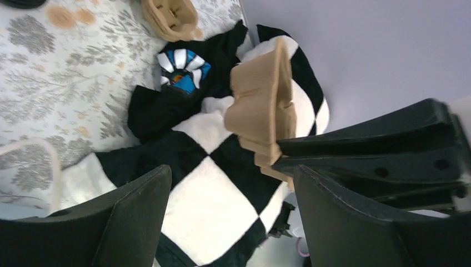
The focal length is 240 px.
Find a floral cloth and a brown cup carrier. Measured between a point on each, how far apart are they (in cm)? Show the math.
Floral cloth: pixel (80, 45), depth ≈ 43.8 cm
Brown cup carrier: pixel (170, 15), depth ≈ 53.4 cm
Difference in the image plane ≈ 17.5 cm
Depth difference = 53.4 − 43.8 = 9.6 cm
Distance = √(difference in the image plane² + depth difference²) = √(17.5² + 9.6²) = 20.0 cm
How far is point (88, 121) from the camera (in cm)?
43.7
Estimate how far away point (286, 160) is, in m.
0.194
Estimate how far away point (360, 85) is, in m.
0.683
